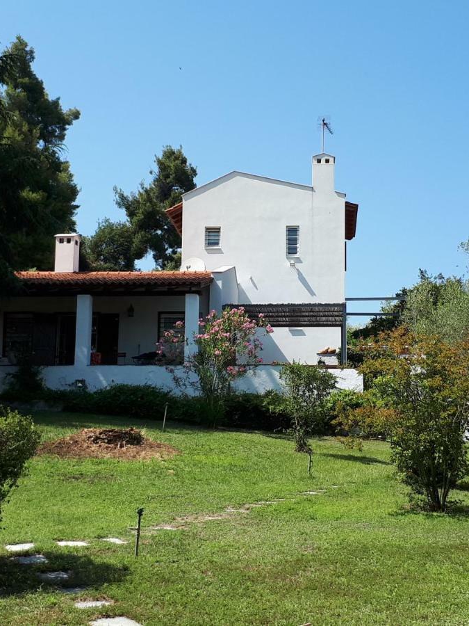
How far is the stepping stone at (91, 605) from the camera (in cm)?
583.8
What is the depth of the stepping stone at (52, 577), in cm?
663.7
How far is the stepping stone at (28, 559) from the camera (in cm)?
722.7
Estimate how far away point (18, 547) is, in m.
7.74
